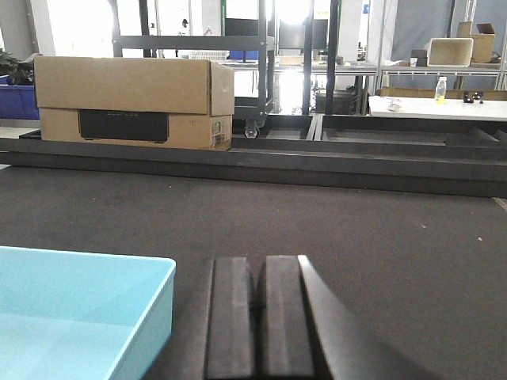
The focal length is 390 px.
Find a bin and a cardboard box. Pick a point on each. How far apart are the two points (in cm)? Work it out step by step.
Bin: at (78, 317), depth ≈ 50.2 cm
Cardboard box: at (130, 104), depth ≈ 103.8 cm
Gap across the image ≈ 38.5 cm
Depth gap = 103.8 - 50.2 = 53.6 cm
Straight-line distance = √(gap across the image² + depth gap²) = √(38.5² + 53.6²) = 66.0 cm
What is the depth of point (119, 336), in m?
0.473
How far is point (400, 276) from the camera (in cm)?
59.9
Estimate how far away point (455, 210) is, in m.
0.828
